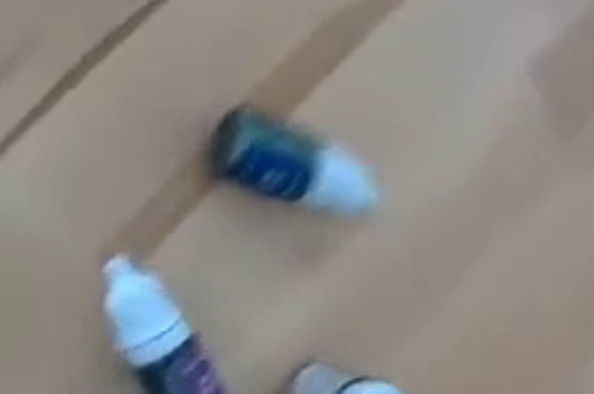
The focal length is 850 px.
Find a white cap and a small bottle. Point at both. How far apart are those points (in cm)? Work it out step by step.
White cap: at (342, 193), depth ≈ 22.0 cm
Small bottle: at (156, 342), depth ≈ 20.6 cm
Difference in the image plane ≈ 6.1 cm
Depth difference = 22.0 - 20.6 = 1.4 cm
Total distance = √(difference in the image plane² + depth difference²) = √(6.1² + 1.4²) = 6.3 cm
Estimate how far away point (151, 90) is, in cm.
21.3
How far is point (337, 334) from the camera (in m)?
0.243
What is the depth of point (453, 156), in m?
0.250
